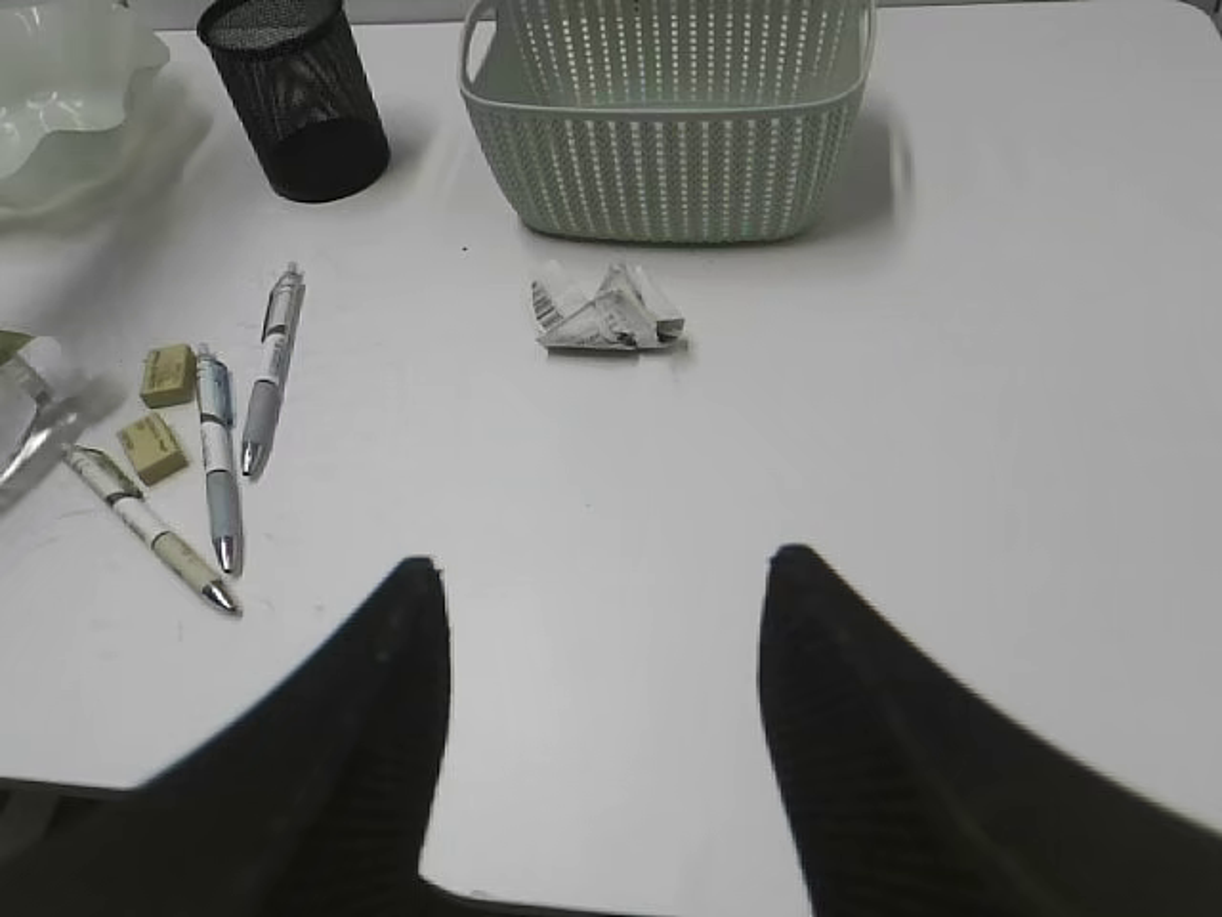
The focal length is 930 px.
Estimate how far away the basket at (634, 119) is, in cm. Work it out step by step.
True span ≈ 18.6 cm
Opposite edges: (472, 121), (852, 121)
Apparent span = 852 − 472 = 380 px
Depth = focal length × true span ÷ apparent span = 930 × 18.6 ÷ 380 = 45.5 cm
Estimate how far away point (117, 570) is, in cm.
41.4
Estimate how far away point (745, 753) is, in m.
0.337
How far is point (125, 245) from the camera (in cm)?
56.0
